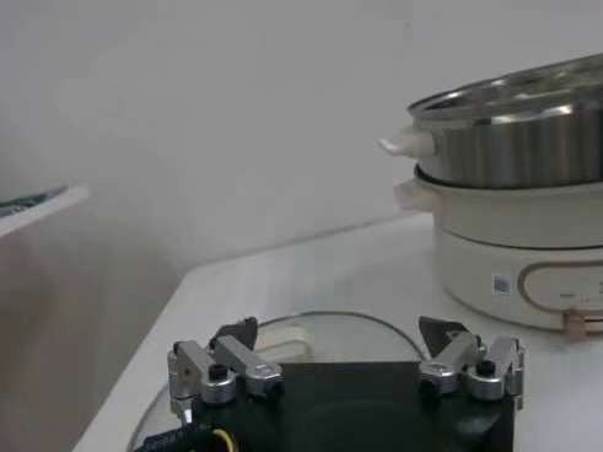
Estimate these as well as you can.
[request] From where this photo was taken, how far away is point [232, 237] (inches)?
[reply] About 30.9 inches.
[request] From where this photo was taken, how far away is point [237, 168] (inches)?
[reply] About 29.3 inches.
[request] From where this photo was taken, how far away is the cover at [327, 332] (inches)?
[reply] About 18.4 inches.
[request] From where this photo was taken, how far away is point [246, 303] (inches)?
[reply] About 23.3 inches.
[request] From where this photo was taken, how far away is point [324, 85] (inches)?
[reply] About 27.4 inches.
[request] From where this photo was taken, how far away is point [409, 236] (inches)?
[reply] About 26.3 inches.
